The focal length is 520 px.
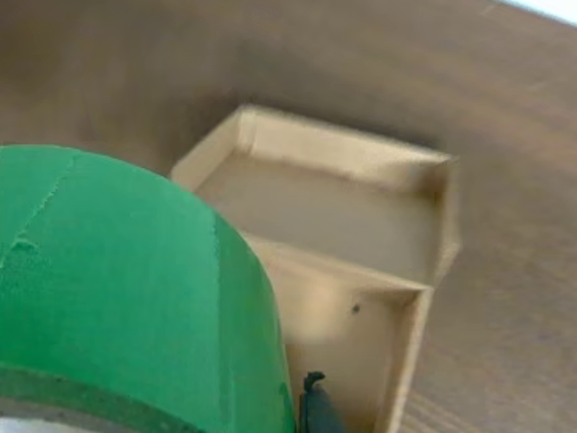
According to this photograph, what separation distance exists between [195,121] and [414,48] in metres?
0.230

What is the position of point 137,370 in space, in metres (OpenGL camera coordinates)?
(-0.018, -0.018, -0.059)

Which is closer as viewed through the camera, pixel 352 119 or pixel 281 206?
pixel 281 206

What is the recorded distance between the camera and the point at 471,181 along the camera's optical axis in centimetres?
47.3

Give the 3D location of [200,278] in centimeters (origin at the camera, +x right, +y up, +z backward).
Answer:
(-1.4, -1.0, -7.9)

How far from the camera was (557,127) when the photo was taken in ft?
1.574

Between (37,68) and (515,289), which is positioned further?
(37,68)

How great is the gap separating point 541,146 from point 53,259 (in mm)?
491

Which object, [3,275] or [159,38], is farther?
[159,38]

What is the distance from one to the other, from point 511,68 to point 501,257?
18.7cm

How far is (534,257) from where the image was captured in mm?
449

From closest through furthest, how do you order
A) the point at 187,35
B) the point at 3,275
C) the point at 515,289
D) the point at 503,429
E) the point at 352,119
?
the point at 3,275 < the point at 503,429 < the point at 515,289 < the point at 352,119 < the point at 187,35

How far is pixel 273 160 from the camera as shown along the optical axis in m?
0.484

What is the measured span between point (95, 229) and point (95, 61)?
53.5 centimetres

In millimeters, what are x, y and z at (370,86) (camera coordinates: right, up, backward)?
(80, 128, -509)

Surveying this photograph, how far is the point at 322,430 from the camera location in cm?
7.4

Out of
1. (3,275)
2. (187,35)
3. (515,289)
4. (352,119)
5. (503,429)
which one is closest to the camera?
(3,275)

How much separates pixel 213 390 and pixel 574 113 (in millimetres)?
513

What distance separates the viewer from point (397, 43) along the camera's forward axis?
0.519 meters

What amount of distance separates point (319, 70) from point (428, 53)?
0.358 feet

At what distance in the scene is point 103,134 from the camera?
20.60 inches

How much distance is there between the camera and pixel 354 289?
440 mm

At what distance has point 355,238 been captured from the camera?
39.1 centimetres
